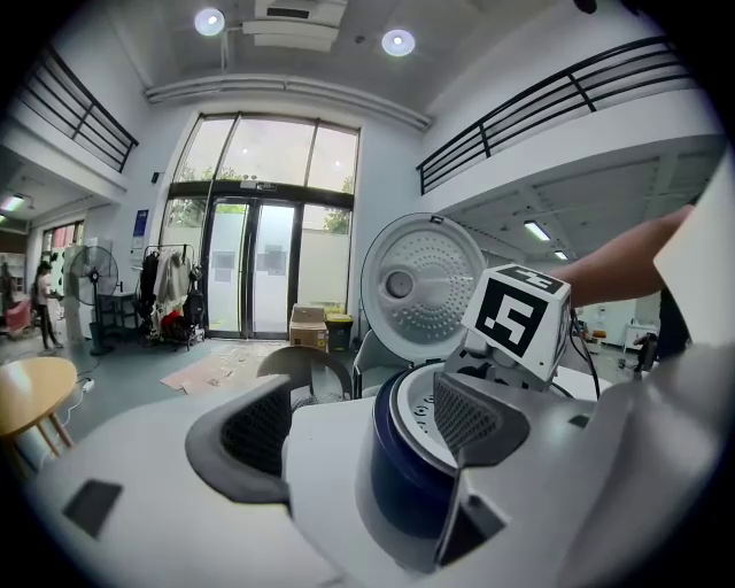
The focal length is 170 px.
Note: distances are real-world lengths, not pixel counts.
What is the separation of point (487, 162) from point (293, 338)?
3884 mm

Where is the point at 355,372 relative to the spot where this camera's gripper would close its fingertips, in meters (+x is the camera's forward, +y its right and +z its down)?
(0.994, -0.090, 0.485)

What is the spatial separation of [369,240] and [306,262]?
4.472 feet

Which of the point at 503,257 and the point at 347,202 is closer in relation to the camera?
the point at 347,202

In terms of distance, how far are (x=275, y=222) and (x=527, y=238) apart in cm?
677.7

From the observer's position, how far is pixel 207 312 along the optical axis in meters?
2.724

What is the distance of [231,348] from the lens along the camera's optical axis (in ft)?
8.363

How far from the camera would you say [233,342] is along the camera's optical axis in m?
2.785

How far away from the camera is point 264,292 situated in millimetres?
3134

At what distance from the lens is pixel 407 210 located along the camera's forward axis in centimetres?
379.0

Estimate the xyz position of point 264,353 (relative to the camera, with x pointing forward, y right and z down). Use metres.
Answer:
(2.607, -1.731, 1.028)

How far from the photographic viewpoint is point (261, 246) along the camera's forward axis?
3052 millimetres

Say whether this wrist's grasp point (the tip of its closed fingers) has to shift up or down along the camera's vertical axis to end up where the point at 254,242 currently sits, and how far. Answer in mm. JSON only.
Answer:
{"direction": "up", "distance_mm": 1010}

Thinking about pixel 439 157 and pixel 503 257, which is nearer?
pixel 439 157

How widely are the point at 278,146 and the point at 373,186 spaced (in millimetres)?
2363

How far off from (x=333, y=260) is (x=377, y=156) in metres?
2.657

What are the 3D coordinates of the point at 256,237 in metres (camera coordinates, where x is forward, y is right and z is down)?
(2.994, -2.162, -1.074)

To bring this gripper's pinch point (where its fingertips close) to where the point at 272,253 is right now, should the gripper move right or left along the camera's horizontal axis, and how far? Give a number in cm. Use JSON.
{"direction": "left", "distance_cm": 186.5}

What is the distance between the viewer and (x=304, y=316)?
2.804 metres

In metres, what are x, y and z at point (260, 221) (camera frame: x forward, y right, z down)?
(2.998, -2.123, -1.407)

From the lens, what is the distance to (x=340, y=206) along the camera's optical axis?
11.453ft

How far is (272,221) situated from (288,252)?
2.359 feet

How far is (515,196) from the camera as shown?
2354 mm

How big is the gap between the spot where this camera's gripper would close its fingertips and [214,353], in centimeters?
344.5

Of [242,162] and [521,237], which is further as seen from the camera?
[521,237]
